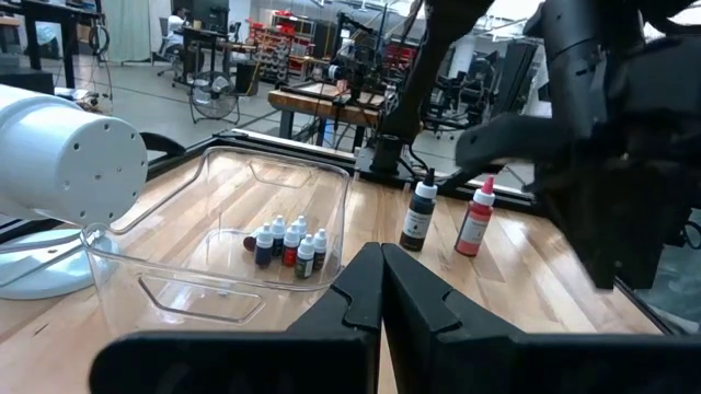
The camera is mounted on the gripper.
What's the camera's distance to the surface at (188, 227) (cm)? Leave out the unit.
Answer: 44.8
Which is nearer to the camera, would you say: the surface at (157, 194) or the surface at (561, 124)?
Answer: surface at (561, 124)
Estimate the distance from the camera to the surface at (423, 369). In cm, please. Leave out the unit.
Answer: 6.5
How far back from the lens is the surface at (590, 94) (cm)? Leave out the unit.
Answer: 21.4
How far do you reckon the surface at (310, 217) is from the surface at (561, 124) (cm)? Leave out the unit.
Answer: 38.7
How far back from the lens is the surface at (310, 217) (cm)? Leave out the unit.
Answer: 54.2
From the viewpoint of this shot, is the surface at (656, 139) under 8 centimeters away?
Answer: No.
